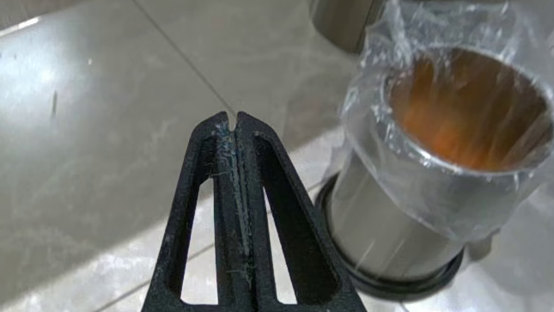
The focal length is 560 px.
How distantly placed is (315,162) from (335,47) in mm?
293

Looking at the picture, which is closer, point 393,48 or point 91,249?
point 393,48

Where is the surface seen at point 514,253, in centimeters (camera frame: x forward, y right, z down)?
(93.6, 35.9, 15.0)

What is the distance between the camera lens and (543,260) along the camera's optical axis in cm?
93.6

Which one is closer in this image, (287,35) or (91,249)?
(91,249)

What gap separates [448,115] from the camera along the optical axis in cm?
79.5

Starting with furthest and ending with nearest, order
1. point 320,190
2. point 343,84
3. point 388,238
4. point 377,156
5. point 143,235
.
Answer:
point 343,84, point 320,190, point 143,235, point 388,238, point 377,156

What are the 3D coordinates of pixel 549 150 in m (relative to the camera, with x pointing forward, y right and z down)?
(0.650, 0.283, -0.005)

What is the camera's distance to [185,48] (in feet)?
3.648

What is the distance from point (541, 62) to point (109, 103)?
2.206 ft

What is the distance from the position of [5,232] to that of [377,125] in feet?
1.862

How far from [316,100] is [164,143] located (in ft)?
0.977

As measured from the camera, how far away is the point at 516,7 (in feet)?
2.364

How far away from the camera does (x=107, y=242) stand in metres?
0.829

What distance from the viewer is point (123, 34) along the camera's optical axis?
1.113 metres

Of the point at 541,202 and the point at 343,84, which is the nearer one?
the point at 541,202

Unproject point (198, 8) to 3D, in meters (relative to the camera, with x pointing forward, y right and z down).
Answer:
(1.189, -0.169, -0.314)

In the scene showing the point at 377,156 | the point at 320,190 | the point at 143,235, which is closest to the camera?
the point at 377,156

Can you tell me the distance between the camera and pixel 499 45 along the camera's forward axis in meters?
0.726

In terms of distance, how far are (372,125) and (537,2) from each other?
0.572 metres

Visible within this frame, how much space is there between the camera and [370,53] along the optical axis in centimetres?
66.9

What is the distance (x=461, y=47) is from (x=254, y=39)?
51.1 cm

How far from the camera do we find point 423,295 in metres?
0.863
